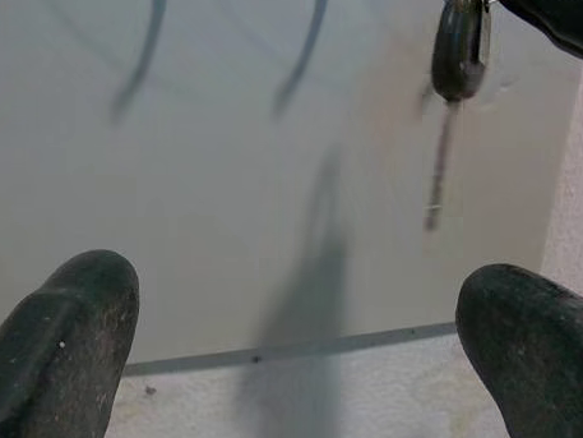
Quick sanity check: point (493, 166) more than 50 centimeters out from the camera?

no

For point (401, 382) and point (295, 4), which is farther from the camera?

point (401, 382)

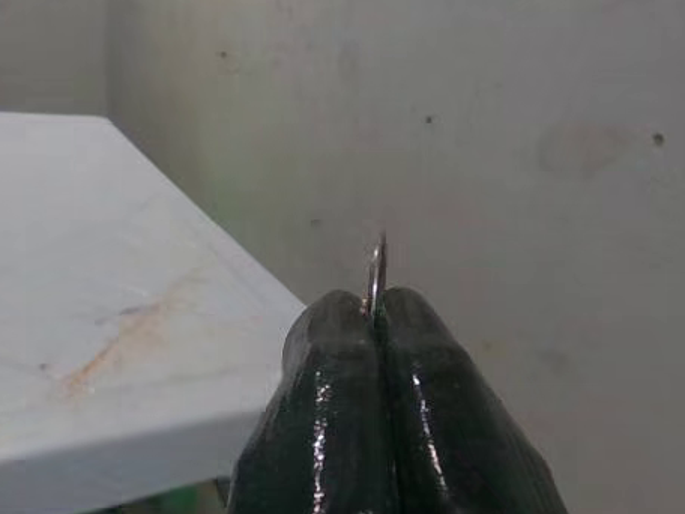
Quick sanity check: point (558, 5) more than 40 centimeters out from the camera?

yes

For point (23, 263) and point (59, 383), which is farther from the camera?

point (23, 263)

